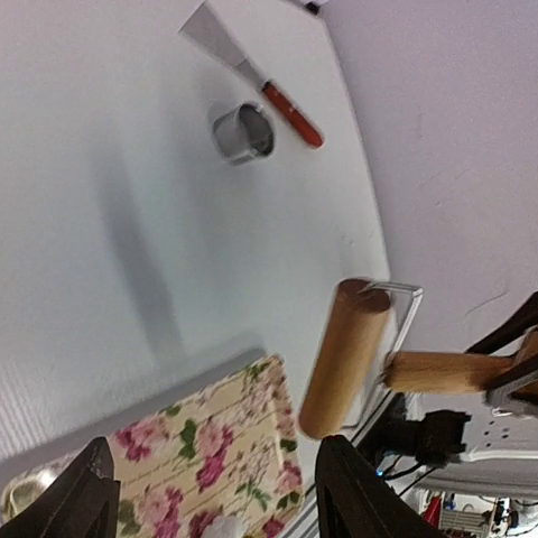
To point the jaws dead-on at the red-handled scraper at (260, 82), how much should they move horizontally and vertically in the gripper frame? Measure in centimetres. Answer in a sentence. In the wrist camera view, aligning the jaws with the red-handled scraper at (260, 82) takes a move of 4.6 cm right and 10.1 cm up.
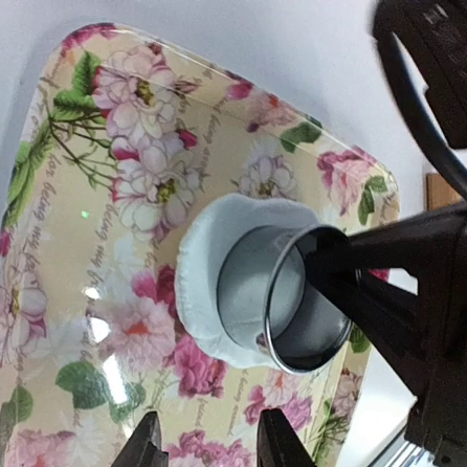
To point the jaws dead-on at the floral tray at (58, 262), how much should they move horizontally and vertically in the gripper frame? Measure in centimetres. Answer in a sentence. In the wrist camera view, aligning the jaws with the floral tray at (58, 262) takes a move of 5.3 cm left and 3.4 cm up.
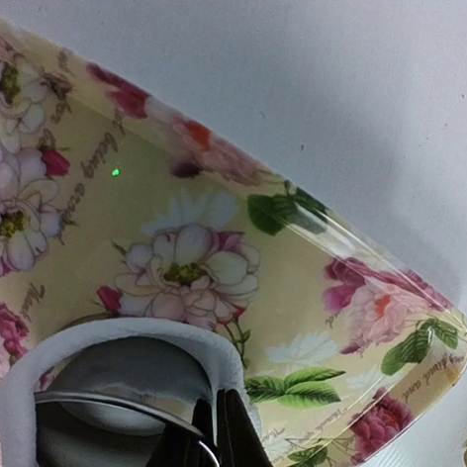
To point the jaws dead-on at the white dough scrap at (101, 339), how much should they move horizontally and vertically in the gripper frame? Measure in centimetres. Answer in a sentence. In the wrist camera view, aligning the jaws with the white dough scrap at (101, 339) takes a move of 3.4 cm left and 2.0 cm up.
